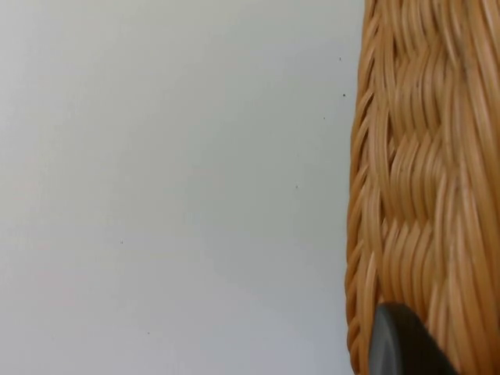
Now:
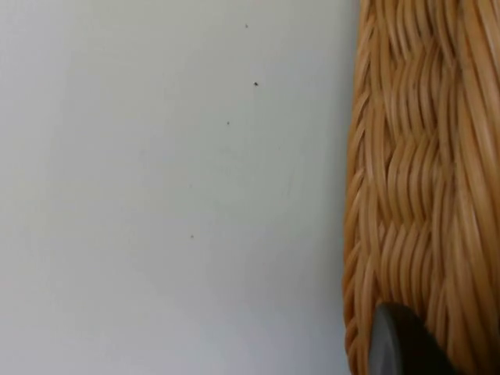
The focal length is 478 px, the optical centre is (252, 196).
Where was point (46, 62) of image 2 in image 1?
[222, 76]
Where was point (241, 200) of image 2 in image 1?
[331, 169]
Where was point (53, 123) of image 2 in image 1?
[223, 110]
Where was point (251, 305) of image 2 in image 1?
[336, 242]
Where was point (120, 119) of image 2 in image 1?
[259, 110]
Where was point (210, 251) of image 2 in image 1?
[309, 200]
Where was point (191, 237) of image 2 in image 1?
[298, 188]
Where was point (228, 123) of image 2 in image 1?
[325, 117]
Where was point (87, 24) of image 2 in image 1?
[244, 55]
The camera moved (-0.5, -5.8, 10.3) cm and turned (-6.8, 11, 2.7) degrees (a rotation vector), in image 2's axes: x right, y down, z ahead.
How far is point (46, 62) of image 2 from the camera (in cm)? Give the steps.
Match in image 1: (222, 76)
Lens distortion: small
Corrected for the turn = (222, 76) rotated by (6.8, -11, -2.7) degrees = (117, 12)
Shift in x = 117 - 46 = 71 px
Pixels from centre = 117 - 252 = -135 px
Depth = (focal length * move right - pixels from centre * move ahead) / shift = (478 * (-0.5) - (-135) * 10.3) / 71 = (-239 - (-1390.5)) / 71 = 1151.5 / 71 = 16.2 cm
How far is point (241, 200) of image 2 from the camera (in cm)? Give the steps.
Match in image 1: (331, 169)
Lens distortion: small
Corrected for the turn = (331, 169) rotated by (6.8, -11, -2.7) degrees = (236, 110)
Shift in y = 110 - 200 = -90 px
Pixels from centre = 110 - 196 = -86 px
Depth = (focal length * move down - pixels from centre * move ahead) / shift = (478 * (-5.8) - (-86) * 10.3) / (-90) = (-2772.4 - (-885.8)) / (-90) = -1886.6 / (-90) = 21.0 cm
